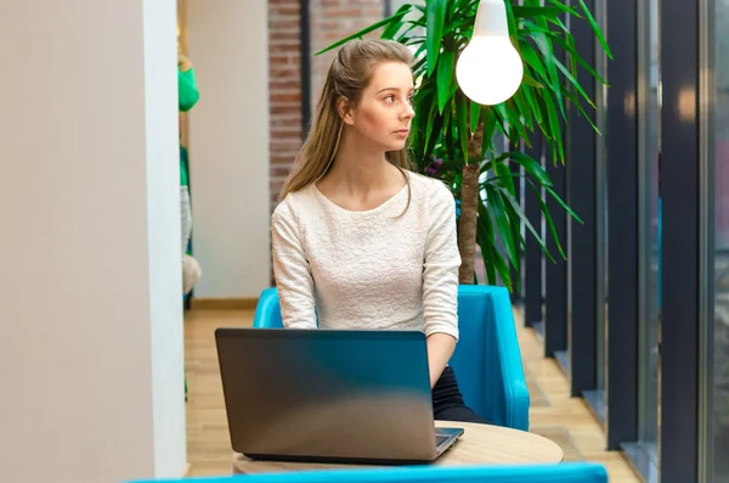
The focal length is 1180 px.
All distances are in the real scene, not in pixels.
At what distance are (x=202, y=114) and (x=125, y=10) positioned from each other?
506cm

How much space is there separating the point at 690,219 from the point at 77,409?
195 cm

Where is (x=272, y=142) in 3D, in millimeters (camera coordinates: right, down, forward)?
(-682, -731, 8781)

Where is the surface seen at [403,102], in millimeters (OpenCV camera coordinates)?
(86, -300, 2561)

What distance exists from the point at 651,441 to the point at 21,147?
251 cm

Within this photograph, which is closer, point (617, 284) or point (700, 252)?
point (700, 252)

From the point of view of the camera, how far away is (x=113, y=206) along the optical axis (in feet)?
11.8

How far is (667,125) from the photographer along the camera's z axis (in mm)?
3457

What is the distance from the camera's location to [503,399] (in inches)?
105

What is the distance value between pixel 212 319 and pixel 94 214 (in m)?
4.70

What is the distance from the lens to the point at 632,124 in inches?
175

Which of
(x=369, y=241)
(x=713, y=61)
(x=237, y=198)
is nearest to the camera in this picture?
(x=369, y=241)

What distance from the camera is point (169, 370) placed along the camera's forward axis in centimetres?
395

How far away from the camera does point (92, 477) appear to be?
3.71m

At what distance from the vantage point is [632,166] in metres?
4.47

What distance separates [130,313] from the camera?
3637 mm

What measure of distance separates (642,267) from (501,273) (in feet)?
2.93

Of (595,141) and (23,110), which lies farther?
(595,141)

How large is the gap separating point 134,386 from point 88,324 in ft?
0.80

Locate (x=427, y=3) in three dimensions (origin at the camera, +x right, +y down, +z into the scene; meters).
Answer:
(0.19, -0.71, 3.51)

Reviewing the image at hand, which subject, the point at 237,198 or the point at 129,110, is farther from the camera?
the point at 237,198

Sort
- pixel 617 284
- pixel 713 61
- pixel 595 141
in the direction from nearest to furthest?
pixel 713 61 → pixel 617 284 → pixel 595 141

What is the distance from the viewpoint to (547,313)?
6.33 meters
